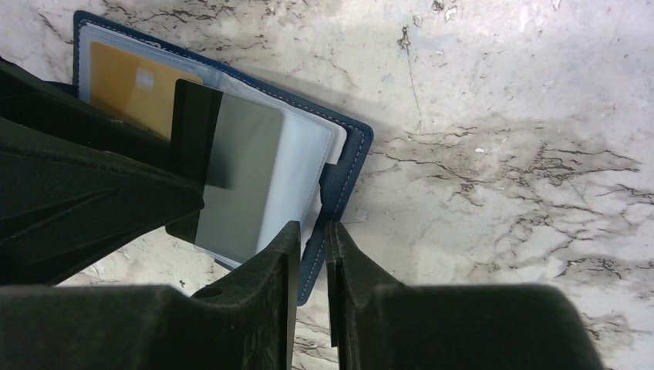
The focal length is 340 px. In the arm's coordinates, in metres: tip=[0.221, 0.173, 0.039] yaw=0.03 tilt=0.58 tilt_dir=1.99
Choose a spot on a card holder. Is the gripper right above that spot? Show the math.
Card holder: at (337, 179)
Where the gripper would land: (320, 217)
Gap right in the picture ~ 0.008 m
Gap up in the picture ~ 0.019 m
Picture right, in the arm's axes = (cos(yaw), sin(yaw)) = (cos(0.03), sin(0.03)) = (1.000, 0.030)
Picture up, in the arm's axes = (-sin(yaw), cos(yaw)) = (-0.030, 1.000)
Move = gap right * picture right + gap up * picture up = 0.008 * (1.000, 0.030) + 0.019 * (-0.030, 1.000) = (0.007, 0.019) m
Goal = tip + move = (0.221, 0.173) + (0.007, 0.019) = (0.228, 0.192) m
Distance to move = sqrt(0.007**2 + 0.019**2) = 0.02025 m
Lined up (within 0.02 m)? 0.02025 >= 0.02, so no
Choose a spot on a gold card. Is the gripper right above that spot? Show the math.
Gold card: at (133, 81)
Where the gripper would land: (320, 217)
Gap right in the picture ~ -0.091 m
Gap up in the picture ~ 0.062 m
Picture right, in the arm's axes = (cos(yaw), sin(yaw)) = (cos(0.03), sin(0.03)) = (1.000, 0.030)
Picture up, in the arm's axes = (-sin(yaw), cos(yaw)) = (-0.030, 1.000)
Move = gap right * picture right + gap up * picture up = -0.091 * (1.000, 0.030) + 0.062 * (-0.030, 1.000) = (-0.093, 0.059) m
Goal = tip + move = (0.221, 0.173) + (-0.093, 0.059) = (0.128, 0.232) m
Distance to move = sqrt((-0.093)**2 + 0.059**2) = 0.110 m
Lined up (within 0.02 m)? 0.110 >= 0.02, so no
